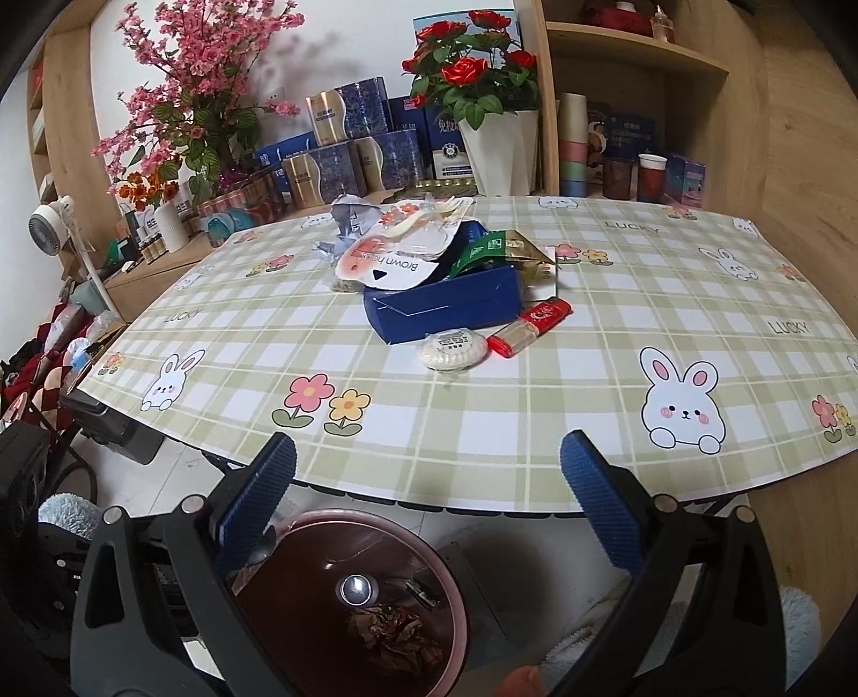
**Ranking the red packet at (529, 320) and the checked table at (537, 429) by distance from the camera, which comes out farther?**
red packet

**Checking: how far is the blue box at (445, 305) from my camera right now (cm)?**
25.8

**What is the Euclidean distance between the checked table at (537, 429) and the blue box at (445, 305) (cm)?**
11.9

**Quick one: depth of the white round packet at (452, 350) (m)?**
0.236

